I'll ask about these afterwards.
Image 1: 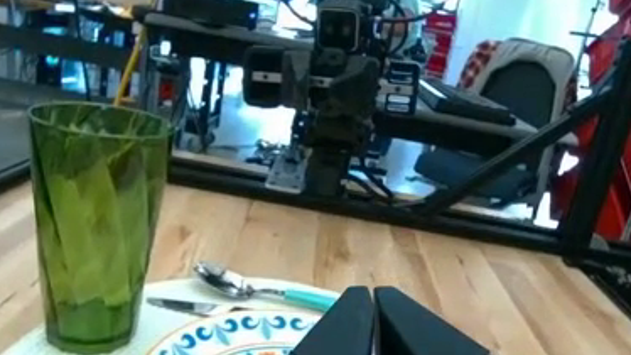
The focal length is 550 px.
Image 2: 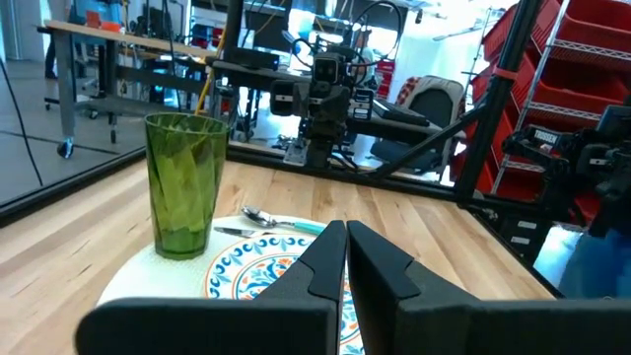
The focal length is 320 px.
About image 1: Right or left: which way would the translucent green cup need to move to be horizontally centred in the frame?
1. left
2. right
2
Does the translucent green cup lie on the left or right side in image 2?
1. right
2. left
2
